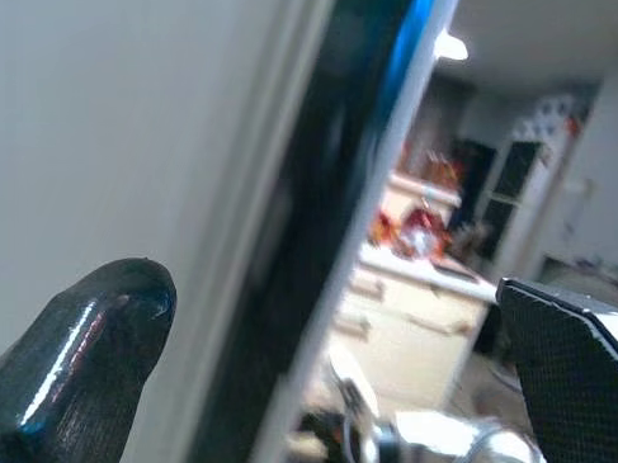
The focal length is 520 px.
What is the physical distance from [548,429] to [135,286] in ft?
0.229

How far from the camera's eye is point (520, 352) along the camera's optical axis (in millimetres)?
94

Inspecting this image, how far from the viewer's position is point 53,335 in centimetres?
6.5

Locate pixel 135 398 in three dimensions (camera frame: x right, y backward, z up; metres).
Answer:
(-0.029, -0.085, -0.028)

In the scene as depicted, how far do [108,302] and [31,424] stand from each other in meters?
0.021

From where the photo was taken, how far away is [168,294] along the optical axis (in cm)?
9.4

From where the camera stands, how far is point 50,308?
74 mm

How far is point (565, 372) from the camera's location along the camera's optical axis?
80 millimetres

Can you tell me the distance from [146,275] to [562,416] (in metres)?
0.070

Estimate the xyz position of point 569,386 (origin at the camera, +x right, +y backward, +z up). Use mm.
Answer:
(39, -79, -23)

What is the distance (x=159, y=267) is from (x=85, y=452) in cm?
3.5

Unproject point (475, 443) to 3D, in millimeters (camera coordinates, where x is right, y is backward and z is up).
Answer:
(122, -383, -156)

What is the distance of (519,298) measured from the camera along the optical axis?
0.314ft

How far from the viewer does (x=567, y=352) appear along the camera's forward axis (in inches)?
3.15

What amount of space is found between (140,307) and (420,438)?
0.366 m

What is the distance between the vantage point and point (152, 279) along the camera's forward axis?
0.288 feet

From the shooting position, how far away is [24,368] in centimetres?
6.1
